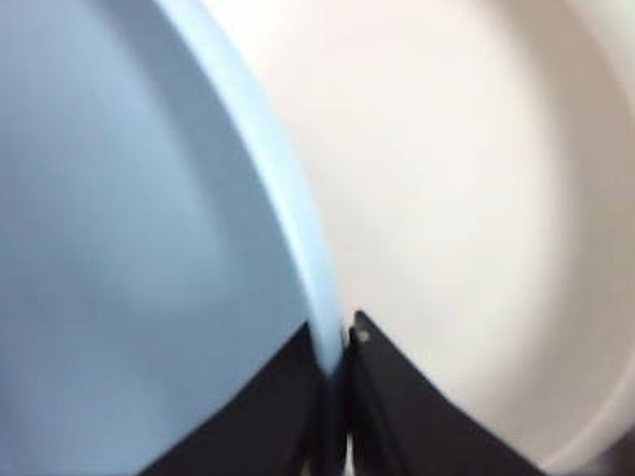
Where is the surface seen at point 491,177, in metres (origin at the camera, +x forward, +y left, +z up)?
(0.240, -0.057, 0.020)

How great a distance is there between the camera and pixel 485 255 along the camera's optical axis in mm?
248

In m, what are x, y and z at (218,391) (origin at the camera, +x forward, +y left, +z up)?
(0.162, 0.021, -0.033)

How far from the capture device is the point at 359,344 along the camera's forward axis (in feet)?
0.382

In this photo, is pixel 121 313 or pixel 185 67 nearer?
pixel 185 67

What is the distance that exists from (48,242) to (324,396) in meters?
0.094

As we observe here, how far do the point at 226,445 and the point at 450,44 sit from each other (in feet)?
0.585

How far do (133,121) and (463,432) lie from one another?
98 mm

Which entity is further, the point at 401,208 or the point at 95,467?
the point at 401,208

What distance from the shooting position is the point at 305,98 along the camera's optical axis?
27.3cm

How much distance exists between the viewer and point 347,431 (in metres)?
0.119

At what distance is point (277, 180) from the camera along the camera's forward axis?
13.2 centimetres

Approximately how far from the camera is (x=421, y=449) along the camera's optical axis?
0.283 feet

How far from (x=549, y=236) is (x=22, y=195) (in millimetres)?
153

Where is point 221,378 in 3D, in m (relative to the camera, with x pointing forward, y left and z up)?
(0.161, 0.020, -0.030)

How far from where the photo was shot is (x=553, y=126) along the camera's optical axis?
0.221 meters

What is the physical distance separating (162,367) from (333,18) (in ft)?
0.461

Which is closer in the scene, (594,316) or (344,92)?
(594,316)

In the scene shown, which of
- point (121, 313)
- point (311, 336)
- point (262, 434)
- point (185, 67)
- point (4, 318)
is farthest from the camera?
point (4, 318)

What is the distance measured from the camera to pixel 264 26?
266 mm

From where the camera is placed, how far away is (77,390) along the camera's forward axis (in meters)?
0.189

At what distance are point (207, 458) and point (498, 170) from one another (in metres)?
0.175

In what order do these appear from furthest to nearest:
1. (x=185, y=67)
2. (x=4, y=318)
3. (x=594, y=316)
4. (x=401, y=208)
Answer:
(x=401, y=208) > (x=594, y=316) > (x=4, y=318) > (x=185, y=67)
